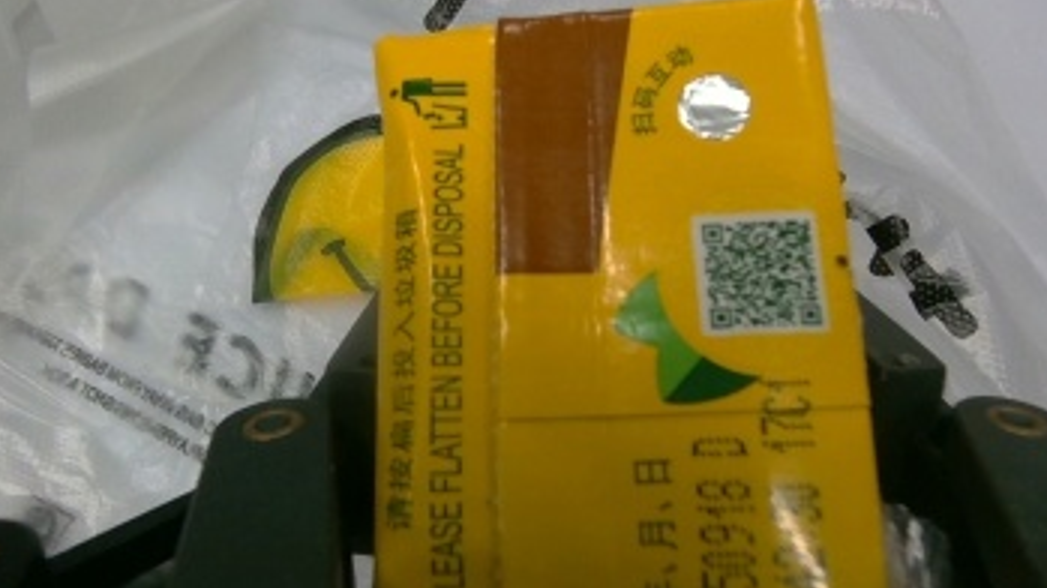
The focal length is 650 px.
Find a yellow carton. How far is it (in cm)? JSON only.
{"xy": [628, 505], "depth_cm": 6.5}
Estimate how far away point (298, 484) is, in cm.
6.2
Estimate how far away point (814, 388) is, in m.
0.066
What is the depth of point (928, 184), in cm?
15.1
